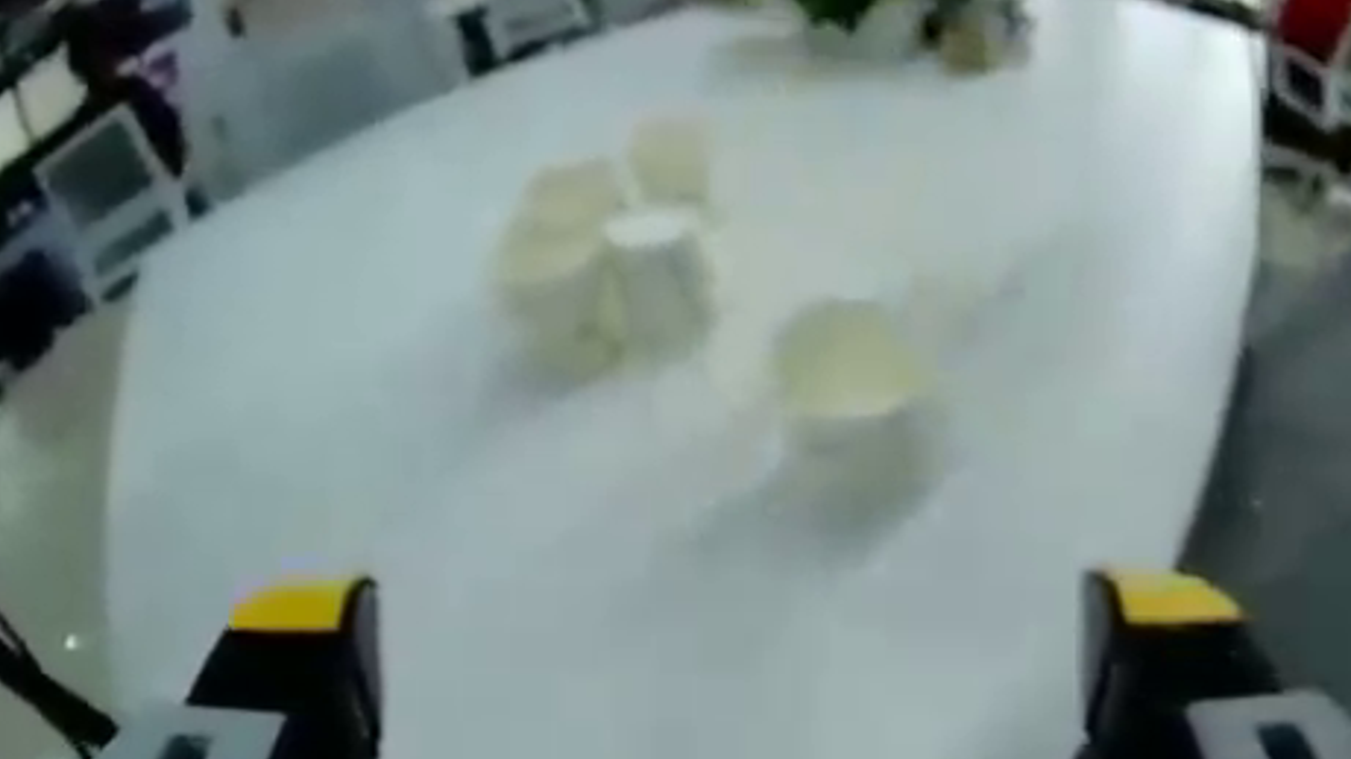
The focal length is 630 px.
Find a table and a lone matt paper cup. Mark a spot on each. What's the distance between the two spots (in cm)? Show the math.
Table: pixel (593, 593), depth ~ 26.4 cm
Lone matt paper cup: pixel (851, 388), depth ~ 23.7 cm
Gap in the image plane ~ 14.7 cm
Depth gap = 26.4 - 23.7 = 2.7 cm
Straight-line distance = sqrt(gap in the image plane**2 + depth gap**2) = sqrt(14.7**2 + 2.7**2) = 14.9 cm
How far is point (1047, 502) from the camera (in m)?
0.268
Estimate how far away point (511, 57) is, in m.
2.670
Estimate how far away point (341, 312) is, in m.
0.481
